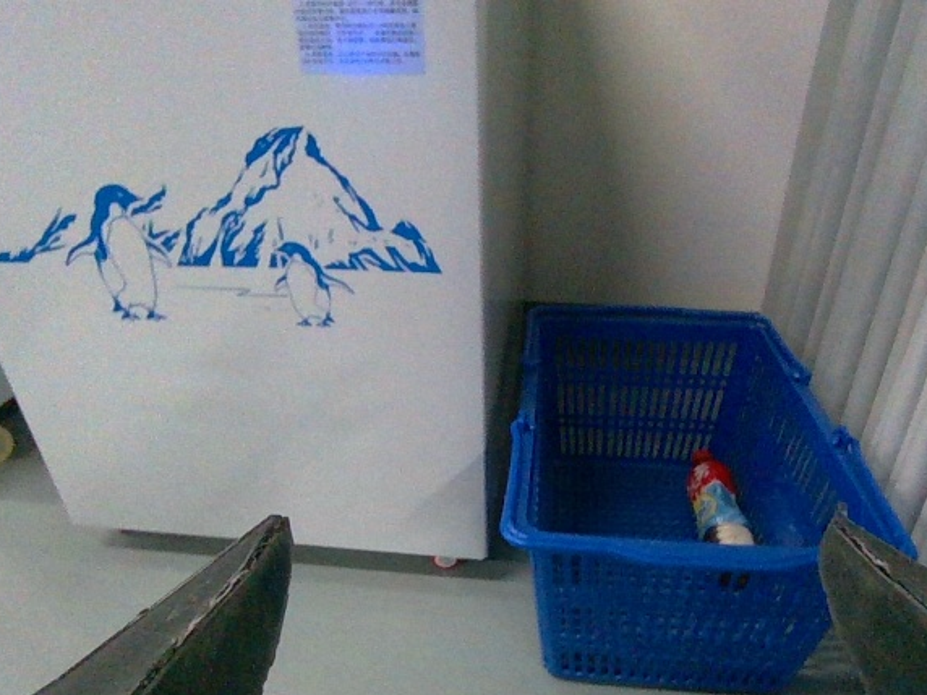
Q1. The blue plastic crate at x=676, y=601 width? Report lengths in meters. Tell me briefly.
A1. The span of the blue plastic crate at x=676, y=601 from edge to edge is 0.325 m.

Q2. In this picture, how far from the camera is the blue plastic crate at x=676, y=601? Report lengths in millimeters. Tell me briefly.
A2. Along the camera's viewing axis, the blue plastic crate at x=676, y=601 is 594 mm out.

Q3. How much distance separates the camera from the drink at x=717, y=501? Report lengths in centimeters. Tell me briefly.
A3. Along the camera's viewing axis, the drink at x=717, y=501 is 79.8 cm out.

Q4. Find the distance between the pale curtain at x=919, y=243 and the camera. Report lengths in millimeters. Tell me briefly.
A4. The depth of the pale curtain at x=919, y=243 is 612 mm.

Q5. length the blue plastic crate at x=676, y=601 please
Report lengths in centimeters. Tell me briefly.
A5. At full length, the blue plastic crate at x=676, y=601 measures close to 46.5 cm.

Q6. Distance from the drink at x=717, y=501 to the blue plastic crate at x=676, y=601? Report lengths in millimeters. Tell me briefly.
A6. The blue plastic crate at x=676, y=601 and the drink at x=717, y=501 are 238 mm apart.

